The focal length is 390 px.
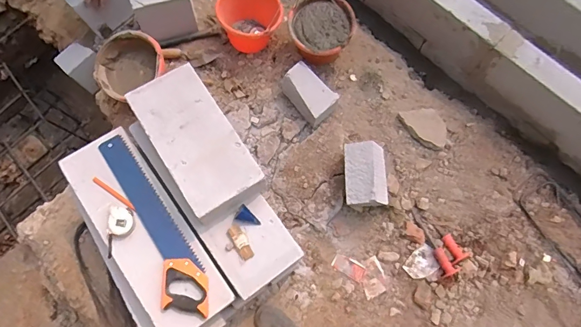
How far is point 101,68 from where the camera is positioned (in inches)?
52.45

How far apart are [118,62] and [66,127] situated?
130.8 cm

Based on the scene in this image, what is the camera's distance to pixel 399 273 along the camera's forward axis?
4.324ft

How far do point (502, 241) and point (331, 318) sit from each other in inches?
24.93

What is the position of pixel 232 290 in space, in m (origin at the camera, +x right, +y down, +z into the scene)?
(-0.152, 0.329, 1.015)

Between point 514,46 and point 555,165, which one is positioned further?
point 555,165

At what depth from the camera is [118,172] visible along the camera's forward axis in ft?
3.662

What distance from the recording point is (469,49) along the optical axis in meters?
1.393

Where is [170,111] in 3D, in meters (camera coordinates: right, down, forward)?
(-0.322, -0.139, 1.047)

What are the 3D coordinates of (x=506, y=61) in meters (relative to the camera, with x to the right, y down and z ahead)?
(0.732, -0.346, 1.326)

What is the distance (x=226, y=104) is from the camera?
1462 millimetres

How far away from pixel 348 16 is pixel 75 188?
105.7 cm

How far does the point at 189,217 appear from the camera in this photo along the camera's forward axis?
3.458 ft

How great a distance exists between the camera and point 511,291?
4.204 ft

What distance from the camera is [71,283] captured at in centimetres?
128.6

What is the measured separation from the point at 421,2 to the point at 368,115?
1.514 ft

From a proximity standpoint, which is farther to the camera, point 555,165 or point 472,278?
point 555,165

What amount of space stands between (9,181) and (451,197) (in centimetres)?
244.1

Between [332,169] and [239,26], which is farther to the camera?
[239,26]

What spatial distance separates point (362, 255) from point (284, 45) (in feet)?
2.810

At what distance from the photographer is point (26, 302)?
1.534 metres
